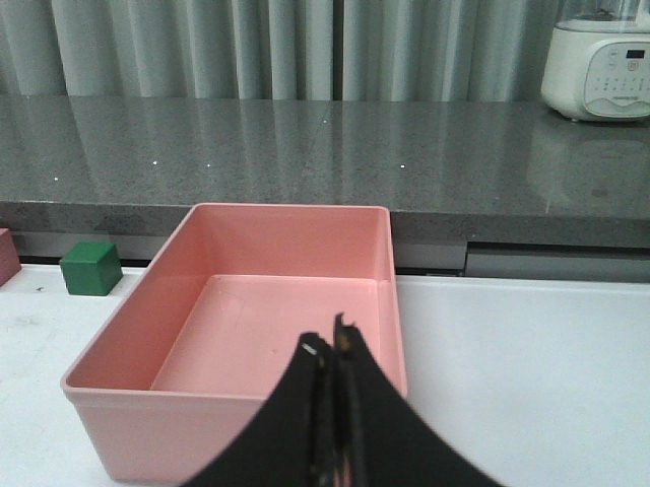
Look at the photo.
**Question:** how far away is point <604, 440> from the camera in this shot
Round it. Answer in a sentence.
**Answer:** The camera sees point <604, 440> at a depth of 42 cm.

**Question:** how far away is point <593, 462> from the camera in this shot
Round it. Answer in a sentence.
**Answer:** The camera sees point <593, 462> at a depth of 41 cm.

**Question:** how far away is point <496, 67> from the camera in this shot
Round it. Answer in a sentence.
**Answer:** The camera sees point <496, 67> at a depth of 115 cm.

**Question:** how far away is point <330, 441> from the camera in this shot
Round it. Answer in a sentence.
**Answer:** The camera sees point <330, 441> at a depth of 10 cm.

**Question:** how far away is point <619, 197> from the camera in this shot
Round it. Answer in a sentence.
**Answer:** The camera sees point <619, 197> at a depth of 65 cm.

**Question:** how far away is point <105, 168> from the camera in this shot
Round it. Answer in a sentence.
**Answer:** The camera sees point <105, 168> at a depth of 76 cm.

